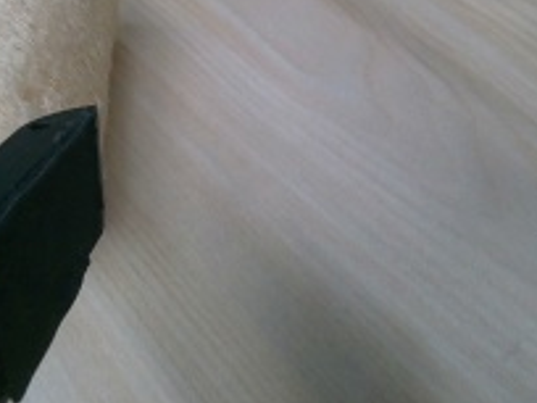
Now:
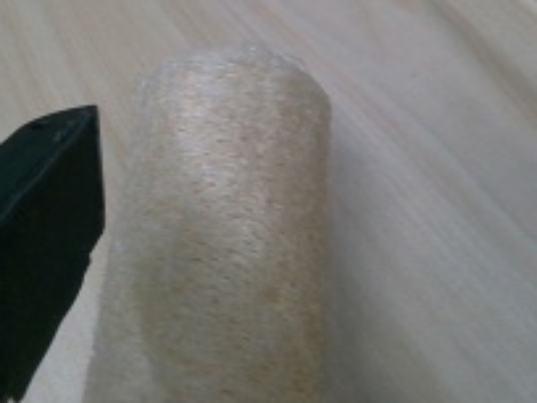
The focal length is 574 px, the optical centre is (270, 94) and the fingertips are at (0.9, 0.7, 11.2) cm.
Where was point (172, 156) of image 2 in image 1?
out of view
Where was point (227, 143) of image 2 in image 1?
out of view
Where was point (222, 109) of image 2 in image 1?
out of view
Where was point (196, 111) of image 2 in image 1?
out of view
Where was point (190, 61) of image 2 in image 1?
out of view
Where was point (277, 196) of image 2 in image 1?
[42, 24]
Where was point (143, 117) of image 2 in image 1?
out of view
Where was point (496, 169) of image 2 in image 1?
[276, 23]
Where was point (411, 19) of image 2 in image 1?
out of view
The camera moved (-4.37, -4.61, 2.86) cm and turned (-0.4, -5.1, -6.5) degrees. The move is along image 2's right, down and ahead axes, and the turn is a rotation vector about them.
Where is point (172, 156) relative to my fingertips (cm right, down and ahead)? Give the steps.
In image 1: out of view, so can't triangulate
Depth by eye: about 12.2 cm
Right of the camera = (x - centre x) * depth / focal length = (172 - 270) * 12.2 / 574 = -2.1 cm
Down from the camera = (y - centre y) * depth / focal length = (156 - 94) * 12.2 / 574 = 1.3 cm
Offset = (right, down, depth) - fingertips = (-2.1, 1.3, 12.2) - (0.9, 0.7, 11.2) = (-3.0, 0.6, 1.0) cm
Between the fingers? maybe
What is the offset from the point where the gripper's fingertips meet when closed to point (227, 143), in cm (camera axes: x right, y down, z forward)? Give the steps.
In image 1: out of view, so can't triangulate
Depth by eye: about 12.2 cm
Right of the camera = (x - centre x) * depth / focal length = (227 - 270) * 12.2 / 574 = -0.9 cm
Down from the camera = (y - centre y) * depth / focal length = (143 - 94) * 12.2 / 574 = 1.0 cm
Offset = (right, down, depth) - fingertips = (-0.9, 1.0, 12.2) - (0.9, 0.7, 11.2) = (-1.8, 0.3, 1.0) cm
Between the fingers? maybe
